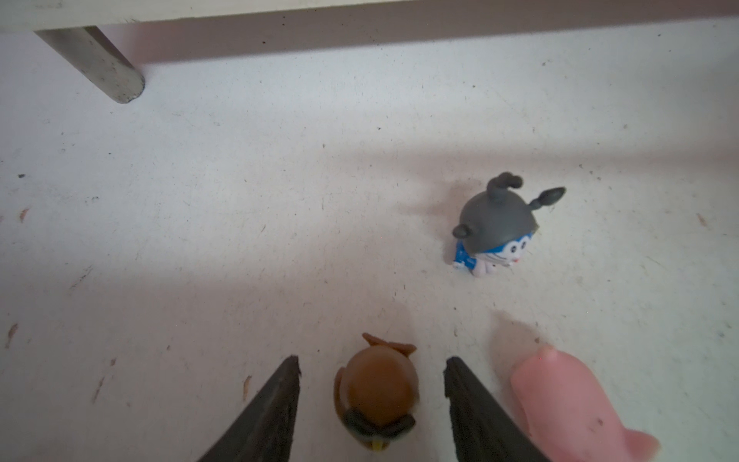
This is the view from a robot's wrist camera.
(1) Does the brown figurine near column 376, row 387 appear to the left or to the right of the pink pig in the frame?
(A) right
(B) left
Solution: (B) left
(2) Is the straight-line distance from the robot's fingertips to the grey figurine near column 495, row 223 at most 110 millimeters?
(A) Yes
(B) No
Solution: (A) Yes
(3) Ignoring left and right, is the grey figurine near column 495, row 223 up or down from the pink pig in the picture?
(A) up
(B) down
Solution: (A) up
